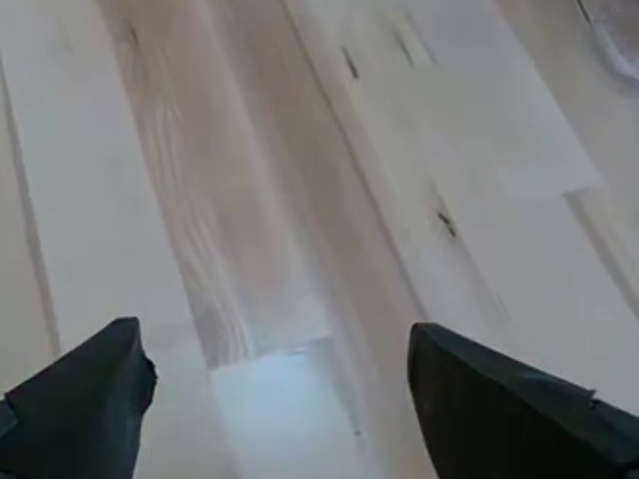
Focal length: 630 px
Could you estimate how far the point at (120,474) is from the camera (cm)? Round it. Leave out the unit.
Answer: 9
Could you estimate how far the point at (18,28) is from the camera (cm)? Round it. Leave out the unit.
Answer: 24
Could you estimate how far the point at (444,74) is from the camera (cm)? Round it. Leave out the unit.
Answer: 28
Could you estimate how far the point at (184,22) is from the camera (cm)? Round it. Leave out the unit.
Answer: 26
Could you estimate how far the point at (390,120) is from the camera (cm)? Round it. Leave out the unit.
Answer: 26
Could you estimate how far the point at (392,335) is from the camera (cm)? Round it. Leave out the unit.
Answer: 22
